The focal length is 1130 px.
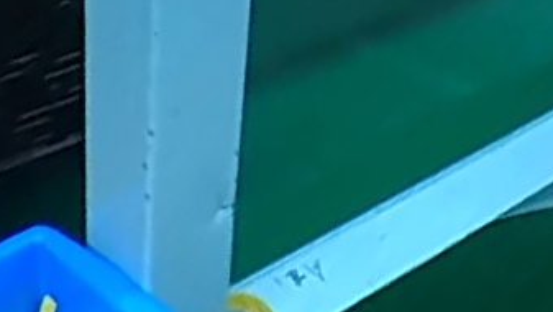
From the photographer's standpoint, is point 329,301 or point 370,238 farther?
point 370,238

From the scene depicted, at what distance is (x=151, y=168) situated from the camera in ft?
1.231

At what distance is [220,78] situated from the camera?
37.9cm

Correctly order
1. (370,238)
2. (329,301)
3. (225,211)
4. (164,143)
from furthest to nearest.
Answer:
(370,238)
(329,301)
(225,211)
(164,143)

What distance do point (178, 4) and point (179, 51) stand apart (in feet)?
0.054

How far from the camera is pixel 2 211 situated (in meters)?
0.544

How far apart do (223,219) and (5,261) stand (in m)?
0.085

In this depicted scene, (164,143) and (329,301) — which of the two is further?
(329,301)

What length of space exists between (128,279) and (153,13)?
10.9 cm

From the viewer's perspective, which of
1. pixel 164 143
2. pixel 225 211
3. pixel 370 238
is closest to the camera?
pixel 164 143

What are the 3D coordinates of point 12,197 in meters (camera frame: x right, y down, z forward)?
(-0.127, 0.020, 0.542)

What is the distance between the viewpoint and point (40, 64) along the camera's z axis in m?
0.483

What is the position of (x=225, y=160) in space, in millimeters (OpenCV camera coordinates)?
(-18, 1, 402)

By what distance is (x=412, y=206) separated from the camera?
0.583 metres

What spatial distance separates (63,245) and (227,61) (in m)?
0.099

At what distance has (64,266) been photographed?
1.364ft

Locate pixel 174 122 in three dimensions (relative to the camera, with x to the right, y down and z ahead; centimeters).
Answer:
(-3.3, -1.1, 37.1)

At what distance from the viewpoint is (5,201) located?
1.779 feet

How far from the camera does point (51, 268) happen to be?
0.422 metres

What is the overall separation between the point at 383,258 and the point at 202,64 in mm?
199

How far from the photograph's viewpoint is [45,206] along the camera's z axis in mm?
545

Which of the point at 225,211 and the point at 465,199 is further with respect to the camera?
the point at 465,199

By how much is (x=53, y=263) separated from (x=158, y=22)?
119mm
